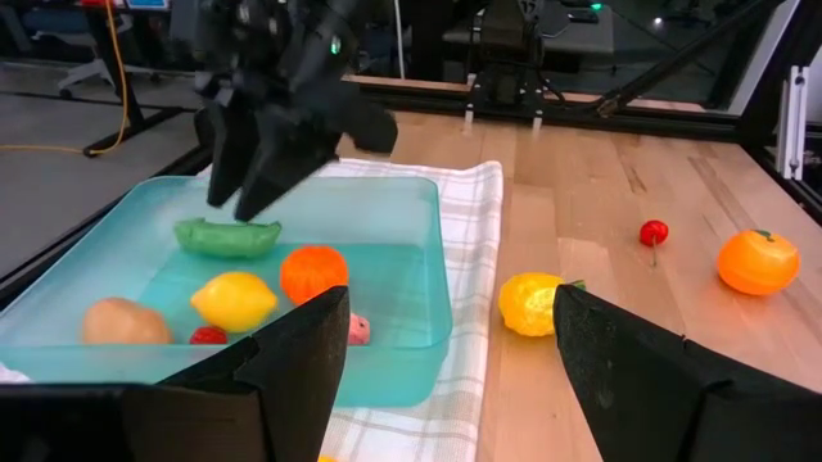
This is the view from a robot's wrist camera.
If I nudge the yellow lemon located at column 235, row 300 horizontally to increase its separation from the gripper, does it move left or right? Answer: left
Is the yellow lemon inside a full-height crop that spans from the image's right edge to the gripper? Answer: no
